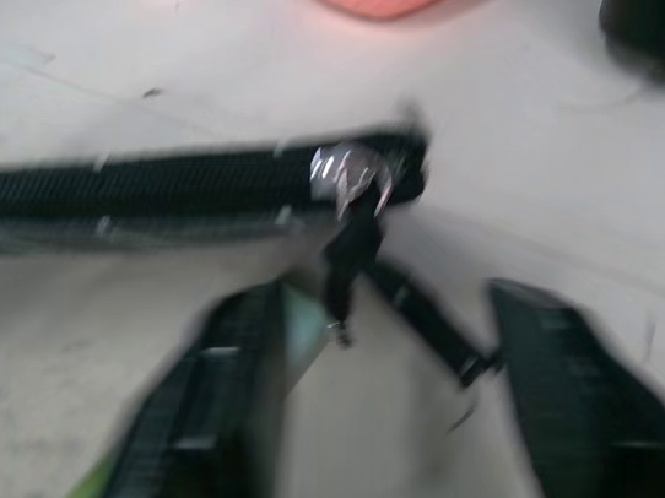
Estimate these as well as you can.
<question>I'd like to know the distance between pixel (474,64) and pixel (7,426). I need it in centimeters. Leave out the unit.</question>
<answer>27.8</answer>
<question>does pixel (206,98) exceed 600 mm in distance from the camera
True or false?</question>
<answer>false</answer>
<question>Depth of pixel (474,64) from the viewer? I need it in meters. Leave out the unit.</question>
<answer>0.272</answer>
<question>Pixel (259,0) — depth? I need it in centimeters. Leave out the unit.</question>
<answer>35.6</answer>
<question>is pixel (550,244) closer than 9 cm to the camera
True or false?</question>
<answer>false</answer>
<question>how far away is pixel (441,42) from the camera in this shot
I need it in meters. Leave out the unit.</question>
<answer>0.290</answer>
